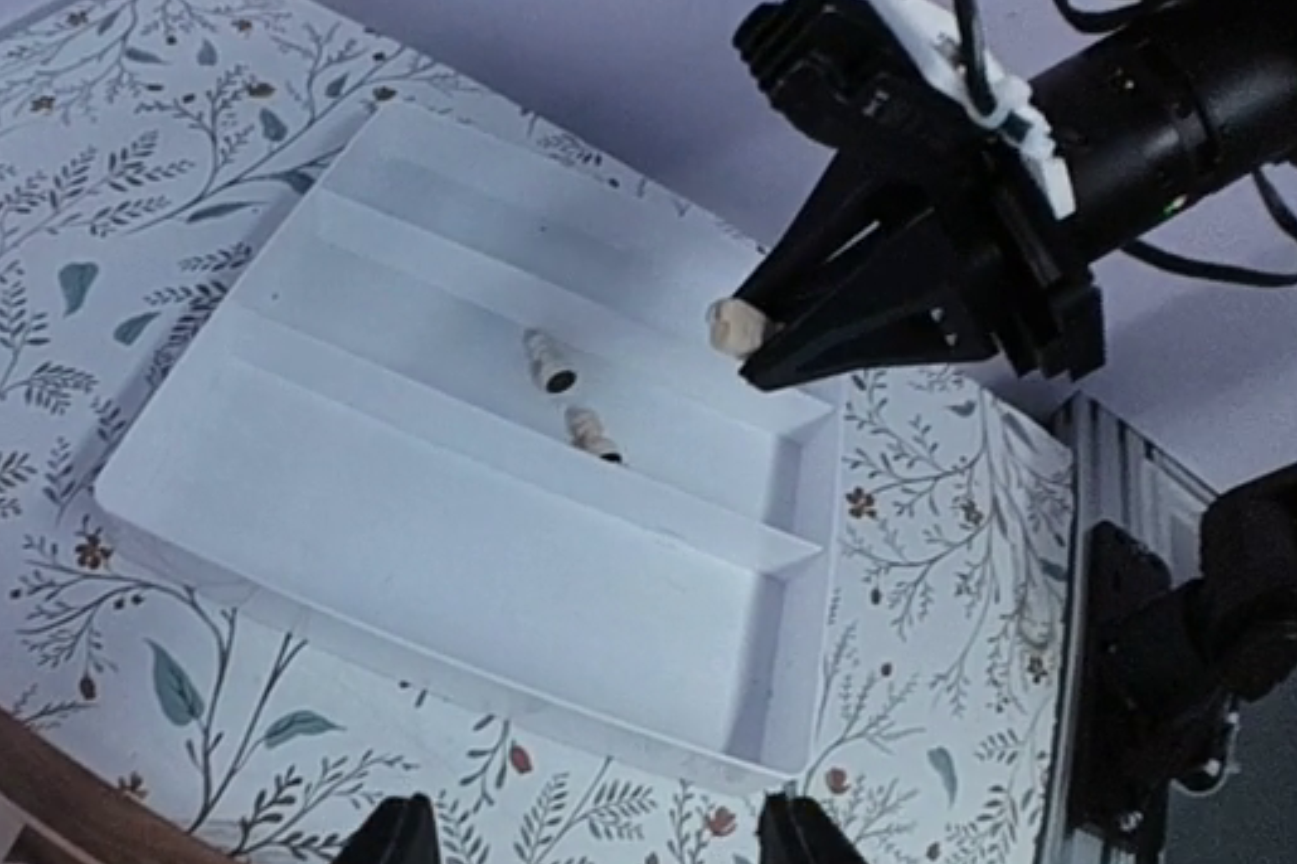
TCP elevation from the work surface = 19.4 cm
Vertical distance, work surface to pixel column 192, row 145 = 0.0 cm
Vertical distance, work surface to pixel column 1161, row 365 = 5.4 cm
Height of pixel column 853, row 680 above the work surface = 0.0 cm
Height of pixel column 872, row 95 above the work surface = 23.0 cm
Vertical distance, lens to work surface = 29.4 cm
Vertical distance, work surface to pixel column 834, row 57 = 23.1 cm
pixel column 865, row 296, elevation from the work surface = 16.4 cm
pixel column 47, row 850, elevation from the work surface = 2.5 cm
